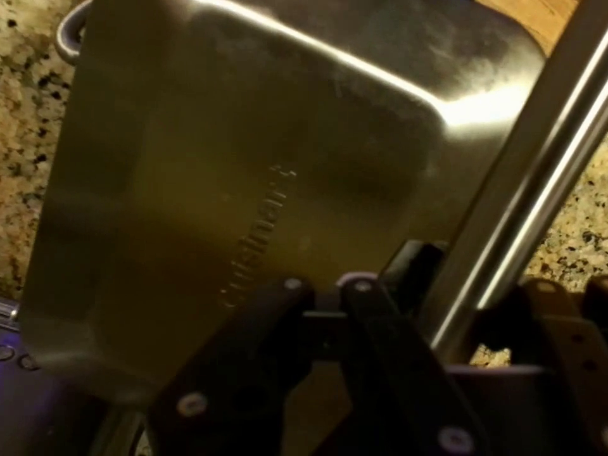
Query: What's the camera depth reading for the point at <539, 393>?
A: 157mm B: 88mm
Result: B
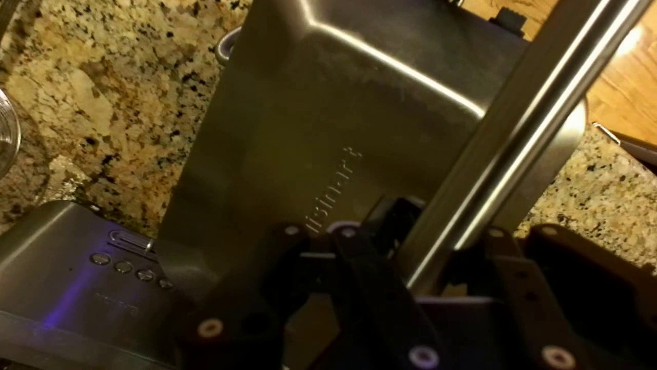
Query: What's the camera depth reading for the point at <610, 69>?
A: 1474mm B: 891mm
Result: A
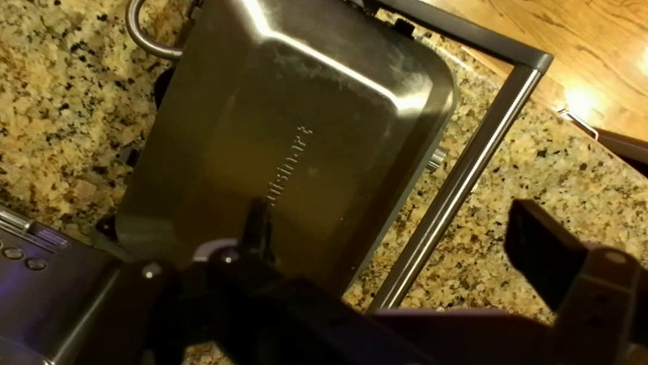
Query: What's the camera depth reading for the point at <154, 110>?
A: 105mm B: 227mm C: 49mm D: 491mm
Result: D
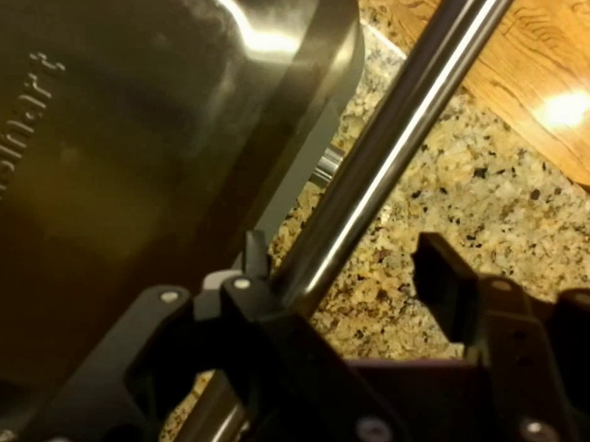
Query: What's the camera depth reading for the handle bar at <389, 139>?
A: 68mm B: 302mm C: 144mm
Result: C
